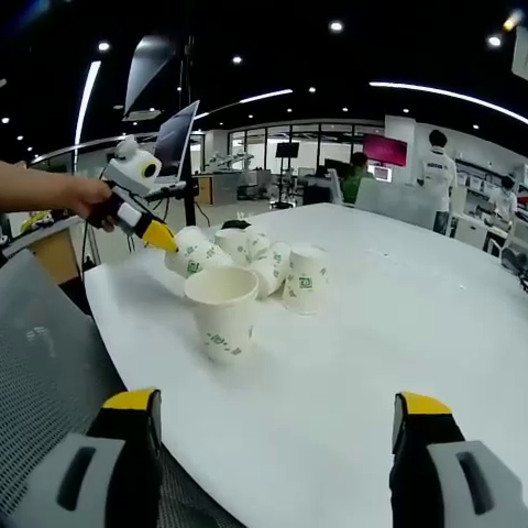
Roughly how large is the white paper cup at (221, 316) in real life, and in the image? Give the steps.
Physical size ≈ 10.3 cm
Endpoints: (221, 267), (221, 362)
Apparent size = 362 - 267 = 95 px
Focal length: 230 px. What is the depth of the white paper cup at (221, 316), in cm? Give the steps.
Distance = focal length · physical size / apparent size = 230 · 10.3 / 95 = 24.9 cm
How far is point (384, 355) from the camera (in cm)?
25.8
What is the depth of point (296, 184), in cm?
484.7
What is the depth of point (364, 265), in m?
0.496
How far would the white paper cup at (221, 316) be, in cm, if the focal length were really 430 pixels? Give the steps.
Distance = focal length · physical size / apparent size = 430 · 10.3 / 95 = 46.6 cm
